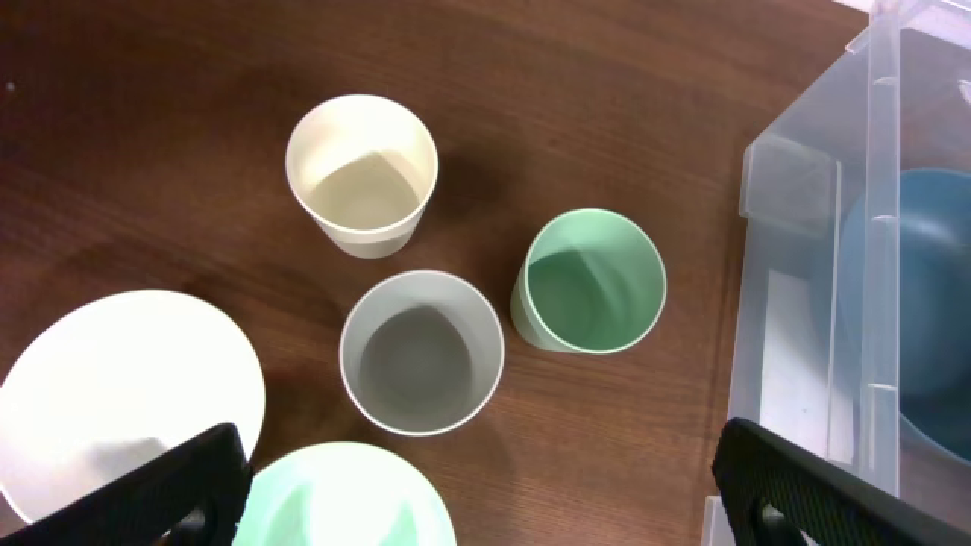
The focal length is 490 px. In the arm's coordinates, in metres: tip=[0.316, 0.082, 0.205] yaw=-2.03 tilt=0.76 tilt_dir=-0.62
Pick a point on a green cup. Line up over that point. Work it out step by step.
Green cup: at (592, 285)
Spot straight below the gripper: (439, 432)
Error right in the picture ~ 0.102 m
Error up in the picture ~ 0.092 m
Picture right, in the arm's axes = (cos(yaw), sin(yaw)) = (cos(-2.03), sin(-2.03)) = (-0.443, -0.896)
Picture up, in the arm's axes = (-sin(yaw), cos(yaw)) = (0.896, -0.443)
Move = error right * picture right + error up * picture up = 0.102 * (-0.443, -0.896) + 0.092 * (0.896, -0.443) = (0.037, -0.132) m
Goal = tip + move = (0.316, 0.082) + (0.037, -0.132) = (0.353, -0.050) m
Distance to move = sqrt(0.037**2 + (-0.132)**2) = 0.137 m
Lined up before moving (within 0.02 m)? 0.137 >= 0.02, so no
